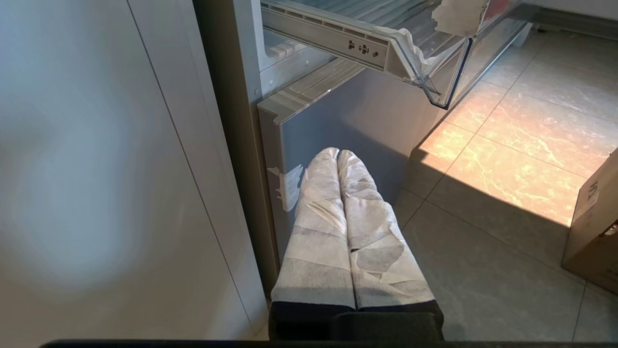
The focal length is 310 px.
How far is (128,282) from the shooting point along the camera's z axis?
1.492 feet

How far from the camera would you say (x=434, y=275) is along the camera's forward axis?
113.1cm

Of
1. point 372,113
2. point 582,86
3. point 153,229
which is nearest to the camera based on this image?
point 153,229

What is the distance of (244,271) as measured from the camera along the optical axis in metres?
0.727

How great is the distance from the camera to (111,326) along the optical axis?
0.468 m

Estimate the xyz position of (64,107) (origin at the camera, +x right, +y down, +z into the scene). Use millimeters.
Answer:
(-222, -64, 287)

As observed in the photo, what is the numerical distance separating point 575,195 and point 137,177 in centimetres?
172.1

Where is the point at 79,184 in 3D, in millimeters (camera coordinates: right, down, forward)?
(-241, 8, 332)

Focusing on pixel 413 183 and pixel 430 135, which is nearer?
pixel 413 183

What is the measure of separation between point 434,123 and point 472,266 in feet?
2.420

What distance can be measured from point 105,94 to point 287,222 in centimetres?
36.2

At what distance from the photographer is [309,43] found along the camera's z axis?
0.420 meters

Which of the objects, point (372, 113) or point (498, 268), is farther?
point (498, 268)

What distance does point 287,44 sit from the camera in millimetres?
477

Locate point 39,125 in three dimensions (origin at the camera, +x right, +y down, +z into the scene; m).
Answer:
(-0.238, -0.045, 0.280)

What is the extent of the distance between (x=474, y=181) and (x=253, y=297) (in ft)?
3.779

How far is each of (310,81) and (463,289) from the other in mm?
968

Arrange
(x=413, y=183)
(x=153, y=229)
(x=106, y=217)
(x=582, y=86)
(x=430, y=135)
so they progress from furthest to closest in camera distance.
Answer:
(x=582, y=86) > (x=430, y=135) > (x=413, y=183) > (x=153, y=229) > (x=106, y=217)

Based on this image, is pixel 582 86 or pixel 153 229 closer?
pixel 153 229

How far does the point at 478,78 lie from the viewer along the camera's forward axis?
2.009 metres

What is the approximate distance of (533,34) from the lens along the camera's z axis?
2587 mm

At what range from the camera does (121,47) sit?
0.300 metres

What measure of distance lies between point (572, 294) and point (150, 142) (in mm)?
1375
